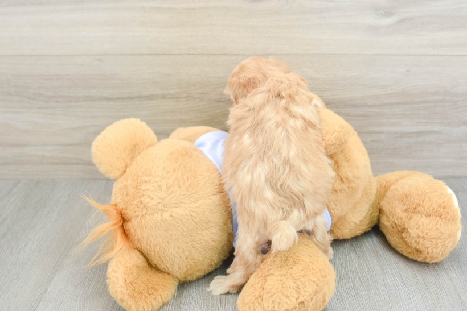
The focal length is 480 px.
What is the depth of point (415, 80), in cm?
83.8
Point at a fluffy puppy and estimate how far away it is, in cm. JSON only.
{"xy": [273, 166], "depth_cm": 57.2}
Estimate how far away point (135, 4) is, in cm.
77.2
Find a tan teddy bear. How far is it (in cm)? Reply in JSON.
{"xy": [200, 219], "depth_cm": 61.8}
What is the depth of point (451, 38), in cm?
81.5
